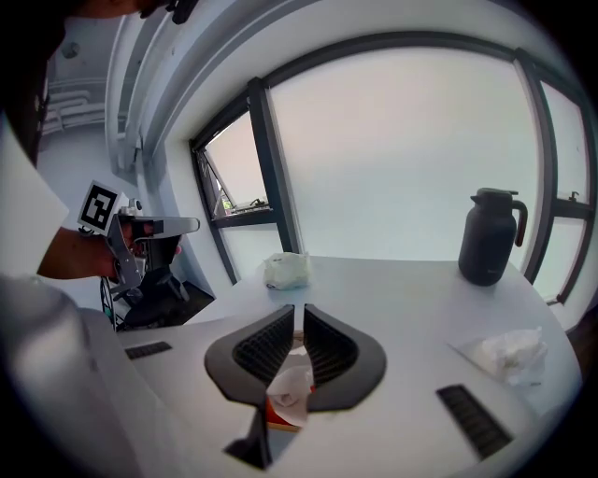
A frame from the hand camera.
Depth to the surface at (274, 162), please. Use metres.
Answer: Approx. 0.745 metres.
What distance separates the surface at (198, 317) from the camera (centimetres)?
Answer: Approx. 31.3 centimetres.
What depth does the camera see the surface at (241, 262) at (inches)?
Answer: Approx. 57.3 inches.
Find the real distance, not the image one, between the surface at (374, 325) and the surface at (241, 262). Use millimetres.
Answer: Approx. 1442 millimetres.
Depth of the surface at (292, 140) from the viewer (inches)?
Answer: Approx. 28.3 inches.
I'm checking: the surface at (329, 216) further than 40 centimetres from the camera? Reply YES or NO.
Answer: YES.
